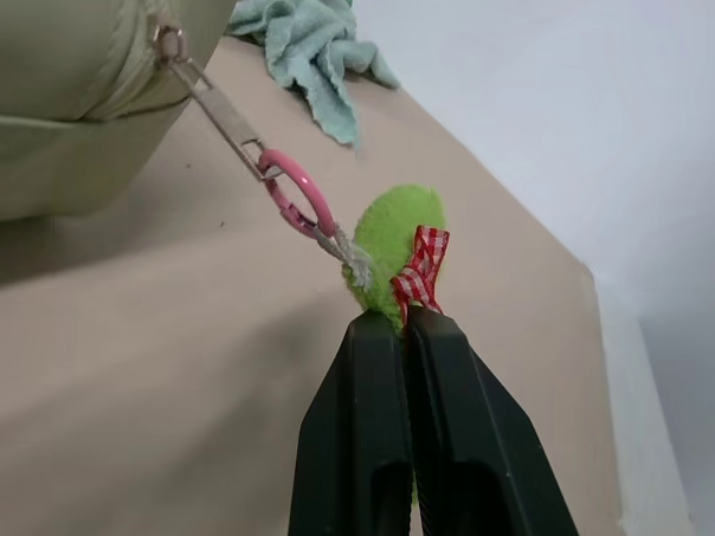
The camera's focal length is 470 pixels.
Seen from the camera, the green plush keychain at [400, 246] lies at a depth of 4.2 in.
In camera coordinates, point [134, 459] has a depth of 5.5 in.
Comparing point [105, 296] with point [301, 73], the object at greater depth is point [301, 73].
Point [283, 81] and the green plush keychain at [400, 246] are 12.6 in apart.
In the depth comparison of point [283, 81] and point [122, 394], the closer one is point [122, 394].
